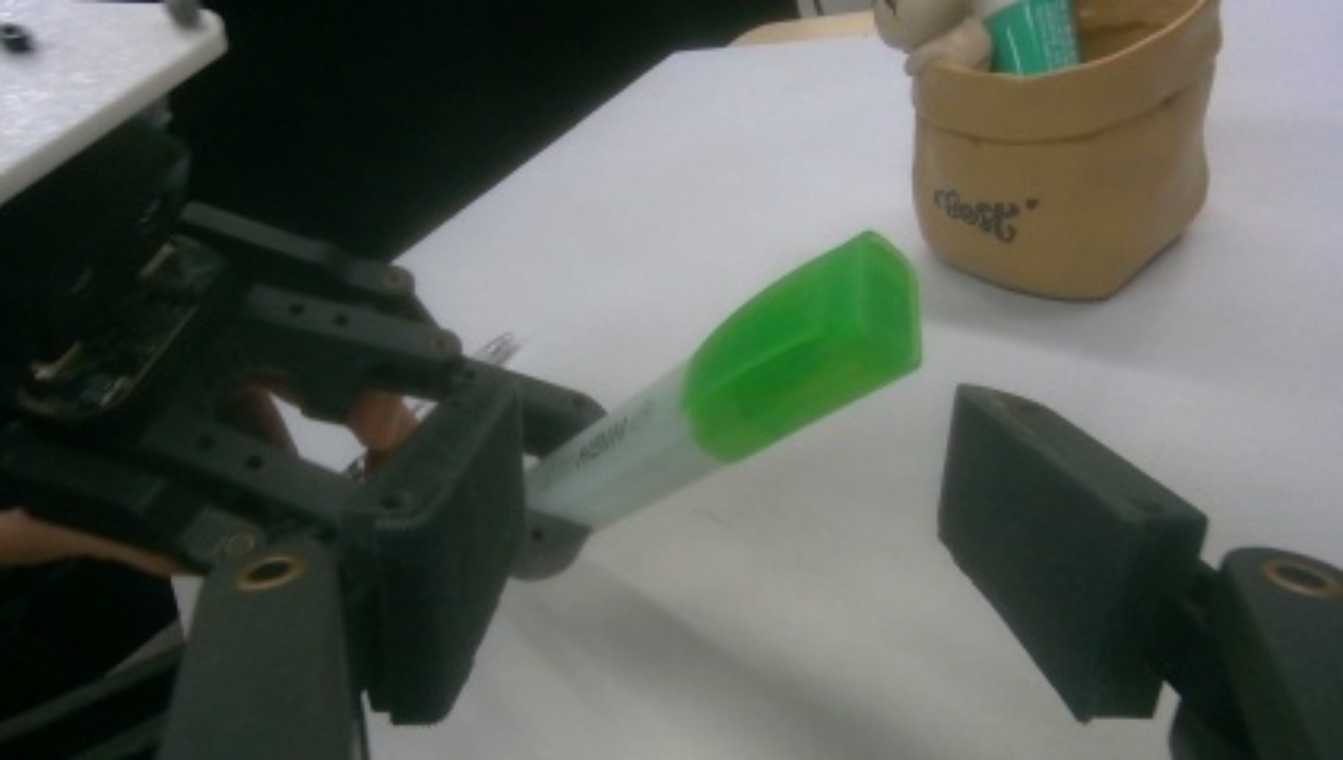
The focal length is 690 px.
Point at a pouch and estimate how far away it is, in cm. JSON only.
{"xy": [1059, 159], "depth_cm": 18.6}
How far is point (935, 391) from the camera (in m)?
0.214
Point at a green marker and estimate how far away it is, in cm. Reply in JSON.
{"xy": [818, 340], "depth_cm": 9.9}
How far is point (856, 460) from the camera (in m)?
0.207
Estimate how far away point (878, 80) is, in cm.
39.2
